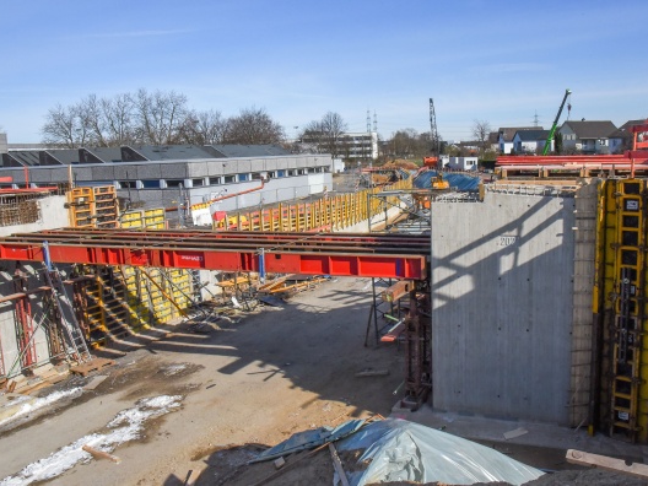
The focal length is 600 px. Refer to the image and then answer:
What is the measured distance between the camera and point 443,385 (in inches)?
497

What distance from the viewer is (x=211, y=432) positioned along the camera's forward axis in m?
13.0

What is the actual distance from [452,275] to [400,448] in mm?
5435

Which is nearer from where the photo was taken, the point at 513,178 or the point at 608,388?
the point at 608,388

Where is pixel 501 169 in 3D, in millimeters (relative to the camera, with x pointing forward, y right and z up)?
(16757, 5059, 2083)

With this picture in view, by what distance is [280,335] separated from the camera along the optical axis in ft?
64.1

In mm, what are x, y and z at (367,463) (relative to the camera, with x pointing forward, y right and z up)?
(7301, 537, -2699)

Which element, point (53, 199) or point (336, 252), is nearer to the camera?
point (336, 252)

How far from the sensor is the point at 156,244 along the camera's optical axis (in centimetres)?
1592

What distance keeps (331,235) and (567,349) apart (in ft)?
22.9

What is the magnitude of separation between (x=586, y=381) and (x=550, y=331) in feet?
3.85

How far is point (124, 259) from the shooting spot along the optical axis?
1560 centimetres

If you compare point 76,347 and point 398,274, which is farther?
point 76,347

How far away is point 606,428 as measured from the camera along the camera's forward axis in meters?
11.3

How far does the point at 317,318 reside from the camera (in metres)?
21.3

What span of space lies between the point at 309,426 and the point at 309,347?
5.33 m

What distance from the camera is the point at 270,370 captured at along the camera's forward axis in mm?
16565

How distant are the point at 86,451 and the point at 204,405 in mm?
2808

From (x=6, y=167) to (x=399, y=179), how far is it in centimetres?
3353

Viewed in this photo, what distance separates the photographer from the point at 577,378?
452 inches

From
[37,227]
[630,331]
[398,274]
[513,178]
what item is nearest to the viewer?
[630,331]

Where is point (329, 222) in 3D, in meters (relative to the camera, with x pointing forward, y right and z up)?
(34.83, 0.34, 1.18)

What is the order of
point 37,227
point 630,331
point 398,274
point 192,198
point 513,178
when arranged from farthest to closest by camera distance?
point 192,198 → point 37,227 → point 513,178 → point 398,274 → point 630,331
